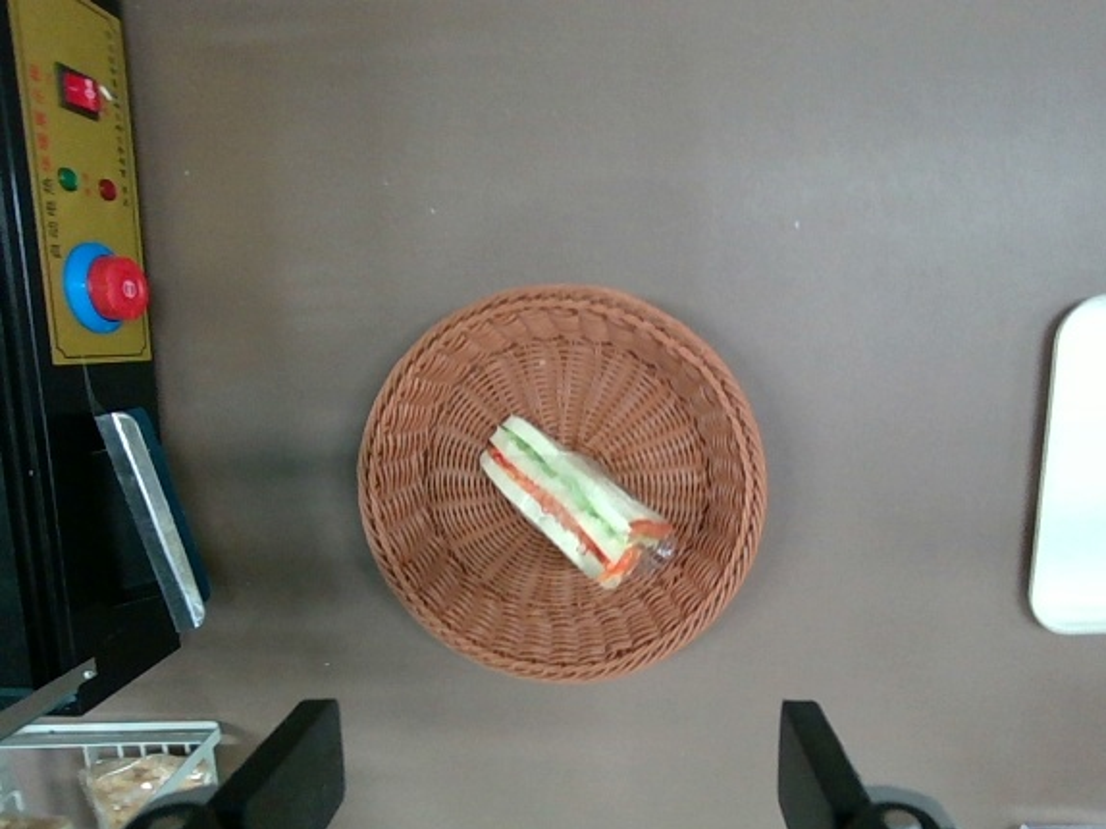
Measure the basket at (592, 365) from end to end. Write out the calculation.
True size: about 28.9 cm
Endpoints: (359, 483), (763, 483)
Apparent size = 763 - 359 = 404 px
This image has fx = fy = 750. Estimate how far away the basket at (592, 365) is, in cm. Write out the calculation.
Depth = focal length * true size / apparent size = 750 * 28.9 / 404 = 53.7 cm
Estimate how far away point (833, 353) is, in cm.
56.7
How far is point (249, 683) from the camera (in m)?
0.63
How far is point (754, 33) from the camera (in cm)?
51.8
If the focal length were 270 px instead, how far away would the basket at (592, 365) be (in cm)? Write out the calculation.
Depth = focal length * true size / apparent size = 270 * 28.9 / 404 = 19.3 cm
